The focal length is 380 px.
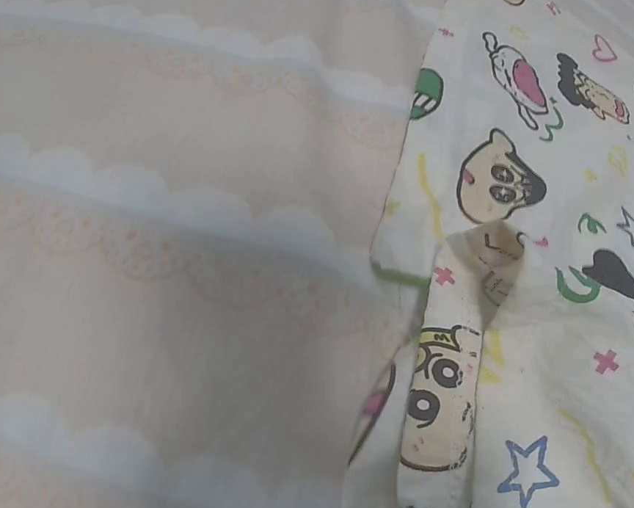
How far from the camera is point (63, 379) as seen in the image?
10.0 centimetres

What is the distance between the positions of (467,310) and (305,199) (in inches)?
2.52

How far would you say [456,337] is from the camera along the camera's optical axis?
108 mm

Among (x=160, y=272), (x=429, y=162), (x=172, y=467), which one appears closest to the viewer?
(x=172, y=467)

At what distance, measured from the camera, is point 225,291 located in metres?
0.12

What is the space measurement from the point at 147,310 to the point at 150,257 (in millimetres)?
16

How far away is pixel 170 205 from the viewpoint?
0.12m

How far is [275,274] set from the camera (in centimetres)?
11.8

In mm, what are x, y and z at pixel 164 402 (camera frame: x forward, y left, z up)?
(101, 44, -39)

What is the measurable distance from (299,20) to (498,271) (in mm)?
140

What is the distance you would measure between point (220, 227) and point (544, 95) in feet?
0.56

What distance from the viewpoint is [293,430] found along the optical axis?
101 millimetres

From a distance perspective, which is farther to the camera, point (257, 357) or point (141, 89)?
point (141, 89)

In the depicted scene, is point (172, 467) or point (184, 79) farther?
point (184, 79)

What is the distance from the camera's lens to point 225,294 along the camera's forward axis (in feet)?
0.38

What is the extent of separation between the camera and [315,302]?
11.6 centimetres

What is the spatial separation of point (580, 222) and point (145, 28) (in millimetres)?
207

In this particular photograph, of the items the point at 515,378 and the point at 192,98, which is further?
the point at 192,98

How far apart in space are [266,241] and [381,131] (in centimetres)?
6.4

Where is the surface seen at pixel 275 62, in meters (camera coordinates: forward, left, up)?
(0.153, 0.019, 0.077)

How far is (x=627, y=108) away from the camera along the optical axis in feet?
0.62

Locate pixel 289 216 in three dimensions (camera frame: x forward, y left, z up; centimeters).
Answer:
(12.6, 0.9, 1.2)

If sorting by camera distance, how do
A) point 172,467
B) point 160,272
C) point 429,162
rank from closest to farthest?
1. point 172,467
2. point 160,272
3. point 429,162
